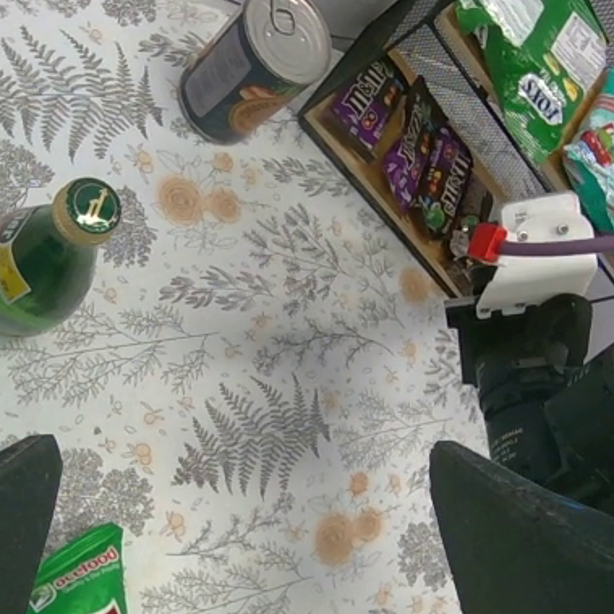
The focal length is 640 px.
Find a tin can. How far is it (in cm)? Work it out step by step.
Location: (272, 49)
Opposite edges: (220, 33), (288, 100)
Span in the image = √((288 − 220)² + (100 − 33)²) = 95 px
Physical span ≈ 6.7 cm
Depth = focal length × physical span ÷ span in the image = 640 × 6.7 ÷ 95 = 45.1 cm
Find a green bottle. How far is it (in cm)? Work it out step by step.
Location: (28, 268)
Opposite edges: (18, 208), (70, 313)
Span in the image = √((70 − 18)² + (313 − 208)²) = 117 px
Physical span ≈ 6.3 cm
Depth = focal length × physical span ÷ span in the image = 640 × 6.3 ÷ 117 = 34.5 cm
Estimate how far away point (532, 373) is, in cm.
37.5
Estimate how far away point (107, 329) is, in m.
0.47
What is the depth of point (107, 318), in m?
0.47
